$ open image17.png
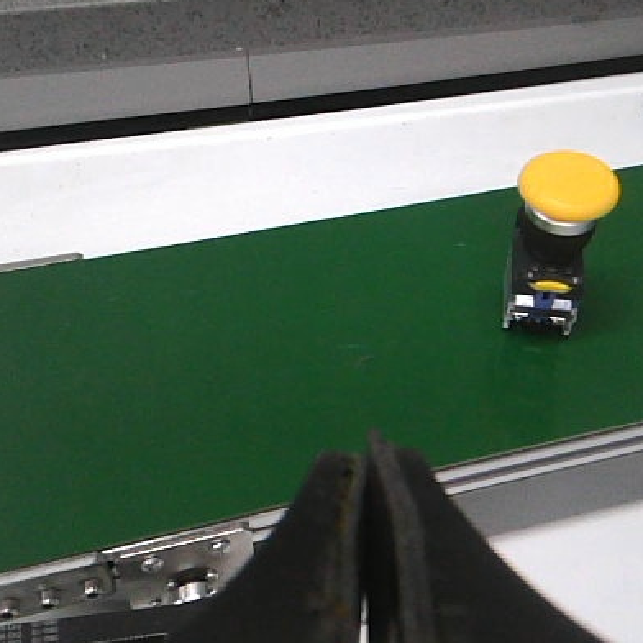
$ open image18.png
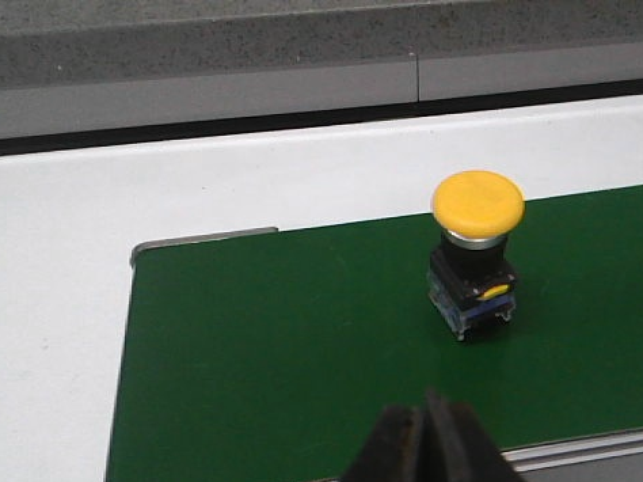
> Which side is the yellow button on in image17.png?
right
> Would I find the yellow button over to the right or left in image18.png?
right
